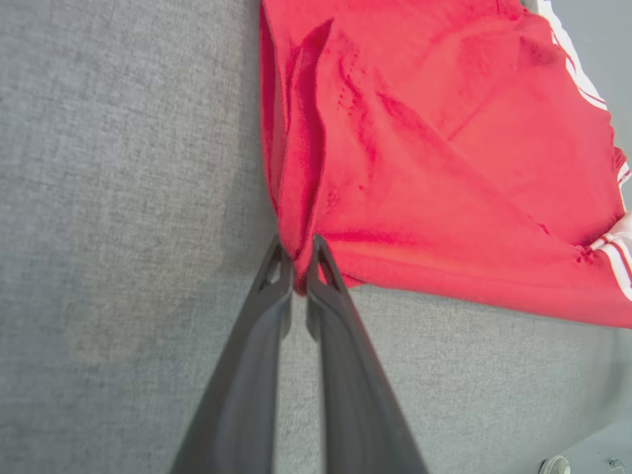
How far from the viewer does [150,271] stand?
0.097 metres

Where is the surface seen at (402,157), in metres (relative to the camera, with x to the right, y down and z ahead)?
(0.039, -0.036, 0.148)

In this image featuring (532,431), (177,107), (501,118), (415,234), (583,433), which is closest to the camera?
(177,107)

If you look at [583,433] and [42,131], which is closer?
[42,131]

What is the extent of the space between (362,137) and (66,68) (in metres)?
0.107

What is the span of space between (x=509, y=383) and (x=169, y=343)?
0.718 feet

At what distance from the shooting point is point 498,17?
0.696 feet

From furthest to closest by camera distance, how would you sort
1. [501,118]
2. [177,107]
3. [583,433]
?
1. [583,433]
2. [501,118]
3. [177,107]

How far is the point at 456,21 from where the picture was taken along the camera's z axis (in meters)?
0.184

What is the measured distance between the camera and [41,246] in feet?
0.266

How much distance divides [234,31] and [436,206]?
0.384 feet

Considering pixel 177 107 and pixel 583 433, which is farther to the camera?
pixel 583 433

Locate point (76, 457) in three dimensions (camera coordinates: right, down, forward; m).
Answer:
(-0.070, 0.065, 0.086)

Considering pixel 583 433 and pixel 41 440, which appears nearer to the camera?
pixel 41 440

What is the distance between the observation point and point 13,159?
77 millimetres

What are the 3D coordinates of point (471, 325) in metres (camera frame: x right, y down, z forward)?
(0.089, 0.051, 0.192)

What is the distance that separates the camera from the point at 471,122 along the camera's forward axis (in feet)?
0.627

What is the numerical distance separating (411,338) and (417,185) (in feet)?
0.246

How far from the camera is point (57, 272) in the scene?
83mm

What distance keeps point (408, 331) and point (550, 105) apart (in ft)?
0.725

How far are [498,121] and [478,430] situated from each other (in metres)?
0.193

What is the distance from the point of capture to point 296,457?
12.9 centimetres

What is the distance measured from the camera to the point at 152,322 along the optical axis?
0.319 ft
